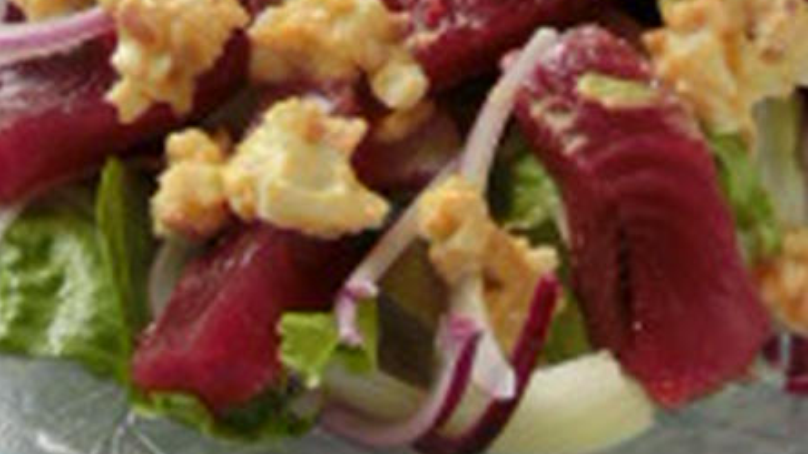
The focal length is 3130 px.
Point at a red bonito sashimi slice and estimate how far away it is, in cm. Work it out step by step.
Location: (643, 218)
Edge pixels: (567, 33), (712, 389)
Size in the image = √((712 − 567)² + (389 − 33)²) = 384 px
Physical size ≈ 5.2 cm
Depth = focal length × physical size ÷ size in the image = 3130 × 5.2 ÷ 384 = 42.4 cm
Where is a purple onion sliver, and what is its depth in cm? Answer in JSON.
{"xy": [507, 405], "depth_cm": 41.4}
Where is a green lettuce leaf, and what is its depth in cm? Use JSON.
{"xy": [80, 291], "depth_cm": 43.9}
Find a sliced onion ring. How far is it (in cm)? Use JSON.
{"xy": [13, 42], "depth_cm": 46.0}
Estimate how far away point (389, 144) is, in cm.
44.5
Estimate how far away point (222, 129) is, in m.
0.454
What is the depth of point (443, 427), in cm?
42.0
